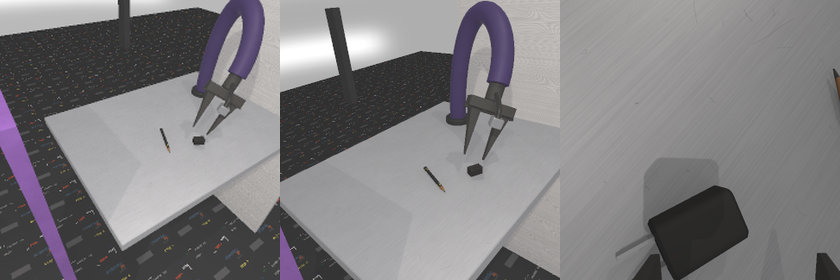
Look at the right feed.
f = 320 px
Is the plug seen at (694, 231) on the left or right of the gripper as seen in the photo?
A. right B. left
B
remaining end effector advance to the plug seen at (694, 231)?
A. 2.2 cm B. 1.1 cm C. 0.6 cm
A
